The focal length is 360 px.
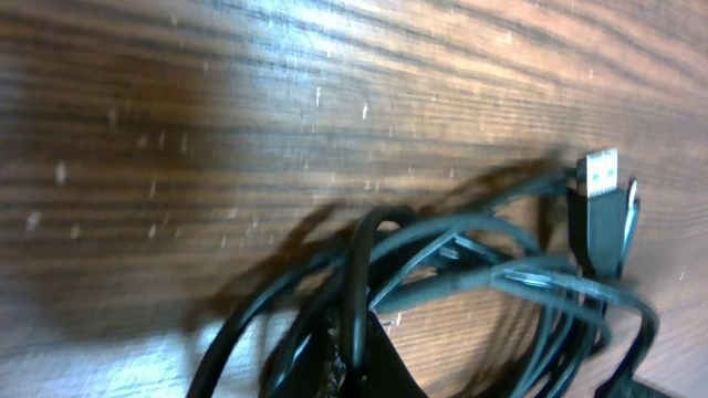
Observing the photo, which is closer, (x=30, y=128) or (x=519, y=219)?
(x=30, y=128)

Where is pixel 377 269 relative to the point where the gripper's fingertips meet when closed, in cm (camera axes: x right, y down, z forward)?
(0.7, -1.4, 0.5)

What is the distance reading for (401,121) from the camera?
0.094 metres

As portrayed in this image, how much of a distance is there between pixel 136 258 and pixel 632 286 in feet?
0.715

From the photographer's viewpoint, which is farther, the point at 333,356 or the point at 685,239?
the point at 685,239

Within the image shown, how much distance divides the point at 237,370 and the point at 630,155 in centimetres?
16.3

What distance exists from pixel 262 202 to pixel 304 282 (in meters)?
0.026

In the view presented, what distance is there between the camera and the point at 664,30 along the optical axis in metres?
0.127

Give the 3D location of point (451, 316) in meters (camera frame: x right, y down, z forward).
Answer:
(0.035, 0.042, 0.129)

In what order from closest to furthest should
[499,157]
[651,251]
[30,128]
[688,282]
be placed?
[30,128] → [499,157] → [651,251] → [688,282]

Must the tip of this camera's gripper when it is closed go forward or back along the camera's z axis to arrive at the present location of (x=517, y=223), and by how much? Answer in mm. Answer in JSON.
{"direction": "forward", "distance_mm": 31}

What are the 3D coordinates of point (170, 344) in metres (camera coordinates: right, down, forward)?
(-0.045, 0.036, 0.088)

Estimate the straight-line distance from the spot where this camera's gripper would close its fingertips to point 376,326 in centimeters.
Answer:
1.8

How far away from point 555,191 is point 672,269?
0.130 meters

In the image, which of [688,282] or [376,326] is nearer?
[376,326]

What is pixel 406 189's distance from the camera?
0.336 feet

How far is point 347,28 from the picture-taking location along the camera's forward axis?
0.081 meters

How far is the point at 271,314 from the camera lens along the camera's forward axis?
96 mm

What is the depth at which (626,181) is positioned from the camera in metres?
0.148

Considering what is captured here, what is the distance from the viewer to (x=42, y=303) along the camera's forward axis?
0.073 metres

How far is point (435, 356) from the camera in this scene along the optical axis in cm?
13.3

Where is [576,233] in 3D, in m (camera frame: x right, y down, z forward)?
(0.077, 0.012, 0.124)

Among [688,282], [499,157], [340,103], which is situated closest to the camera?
[340,103]

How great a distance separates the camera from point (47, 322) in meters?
0.075

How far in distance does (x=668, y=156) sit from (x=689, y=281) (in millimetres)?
106

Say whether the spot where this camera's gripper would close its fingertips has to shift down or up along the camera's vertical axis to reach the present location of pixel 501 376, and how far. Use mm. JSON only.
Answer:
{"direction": "down", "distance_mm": 43}

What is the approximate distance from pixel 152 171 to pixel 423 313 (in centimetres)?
9.2
